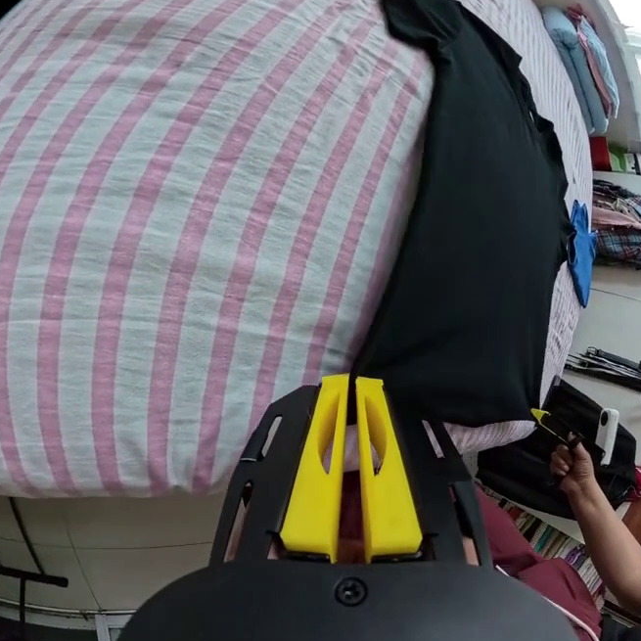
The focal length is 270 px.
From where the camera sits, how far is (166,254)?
5.79 inches

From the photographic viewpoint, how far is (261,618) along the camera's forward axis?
0.030 metres

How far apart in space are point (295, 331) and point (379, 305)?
7.8 centimetres

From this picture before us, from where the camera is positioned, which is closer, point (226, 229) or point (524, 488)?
point (226, 229)

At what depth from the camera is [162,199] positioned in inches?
5.62

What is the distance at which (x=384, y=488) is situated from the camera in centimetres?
6.5

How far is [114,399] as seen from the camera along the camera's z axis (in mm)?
134

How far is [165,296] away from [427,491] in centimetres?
16.2

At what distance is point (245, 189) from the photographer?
6.61 inches

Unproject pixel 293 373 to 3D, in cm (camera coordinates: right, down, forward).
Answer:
(-2.1, 3.9, 20.1)

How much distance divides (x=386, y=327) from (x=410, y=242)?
0.262ft

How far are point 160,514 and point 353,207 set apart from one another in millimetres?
1164

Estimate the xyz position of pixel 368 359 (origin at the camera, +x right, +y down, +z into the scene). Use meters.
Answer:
(0.040, 0.032, 0.226)

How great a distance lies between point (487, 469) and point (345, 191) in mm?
1653

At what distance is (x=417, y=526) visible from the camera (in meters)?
0.053

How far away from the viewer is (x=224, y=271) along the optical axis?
16.7cm

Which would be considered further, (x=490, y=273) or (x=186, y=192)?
(x=490, y=273)

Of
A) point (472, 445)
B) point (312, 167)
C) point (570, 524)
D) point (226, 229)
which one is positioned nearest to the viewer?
point (226, 229)

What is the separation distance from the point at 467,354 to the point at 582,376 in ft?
5.075

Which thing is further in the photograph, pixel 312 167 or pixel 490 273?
pixel 490 273

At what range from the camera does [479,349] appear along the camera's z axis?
0.321 meters

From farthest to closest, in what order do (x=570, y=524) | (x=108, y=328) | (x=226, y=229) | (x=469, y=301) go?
(x=570, y=524) > (x=469, y=301) > (x=226, y=229) > (x=108, y=328)

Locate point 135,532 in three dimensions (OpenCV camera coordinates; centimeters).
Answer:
(-75.1, 76.2, 70.6)
